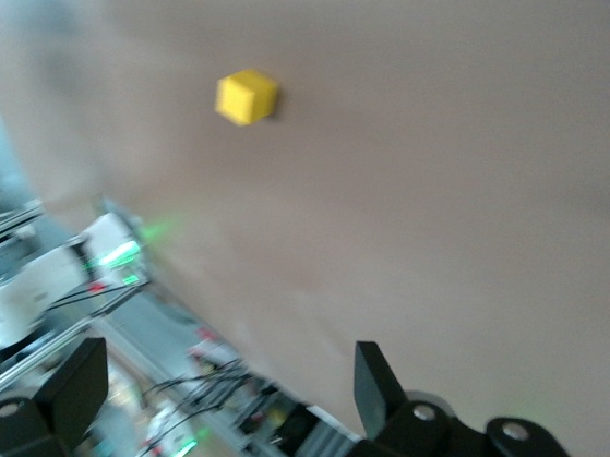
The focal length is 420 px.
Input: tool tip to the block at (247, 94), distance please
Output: 15.5 in.
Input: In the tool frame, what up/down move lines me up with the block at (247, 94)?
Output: Up 5.6 in.
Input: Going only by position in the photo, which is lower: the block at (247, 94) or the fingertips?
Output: The fingertips.
